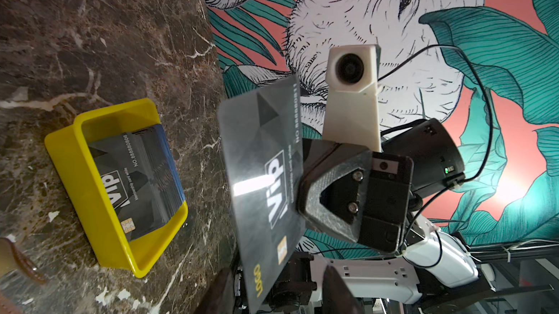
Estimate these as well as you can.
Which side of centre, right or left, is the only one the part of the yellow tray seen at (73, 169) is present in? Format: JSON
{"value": "left"}
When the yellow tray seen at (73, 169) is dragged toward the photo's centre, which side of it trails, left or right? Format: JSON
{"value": "left"}
